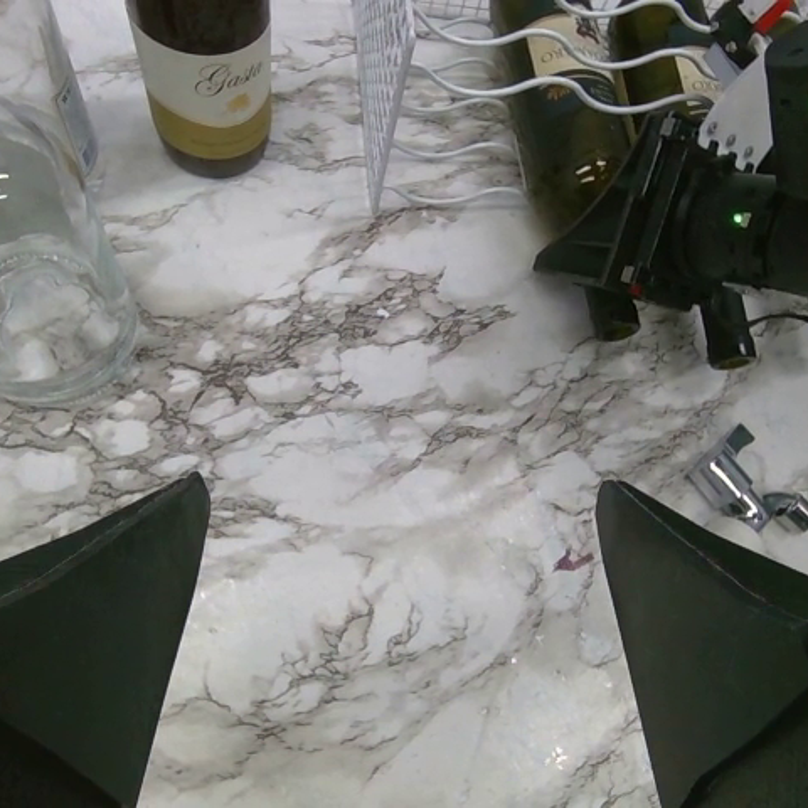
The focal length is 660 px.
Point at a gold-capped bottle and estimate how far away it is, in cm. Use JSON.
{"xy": [202, 49], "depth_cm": 34.4}
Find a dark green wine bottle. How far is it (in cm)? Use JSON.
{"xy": [573, 147], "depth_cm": 42.7}
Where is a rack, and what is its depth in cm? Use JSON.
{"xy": [428, 76], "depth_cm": 50.7}
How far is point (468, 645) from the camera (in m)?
0.377
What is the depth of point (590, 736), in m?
0.375
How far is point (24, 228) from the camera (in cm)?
27.6
